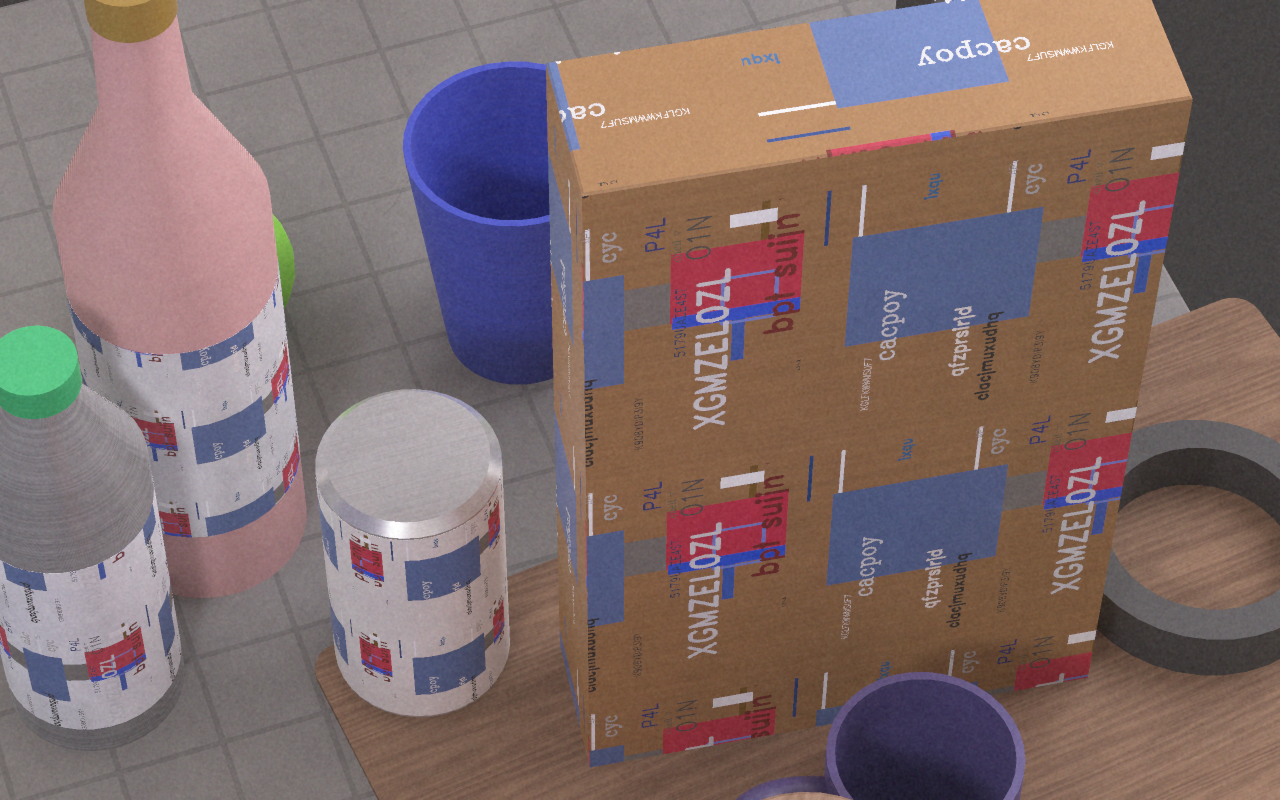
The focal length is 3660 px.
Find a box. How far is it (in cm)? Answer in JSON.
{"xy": [848, 355], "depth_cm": 118.8}
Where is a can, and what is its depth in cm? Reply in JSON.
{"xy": [415, 551], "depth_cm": 127.8}
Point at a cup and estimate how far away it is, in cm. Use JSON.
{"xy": [491, 175], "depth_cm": 145.8}
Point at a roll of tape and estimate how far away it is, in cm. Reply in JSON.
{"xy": [1166, 620], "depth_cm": 136.5}
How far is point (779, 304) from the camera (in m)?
1.16
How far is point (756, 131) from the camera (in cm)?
111.4
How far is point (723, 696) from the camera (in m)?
1.33
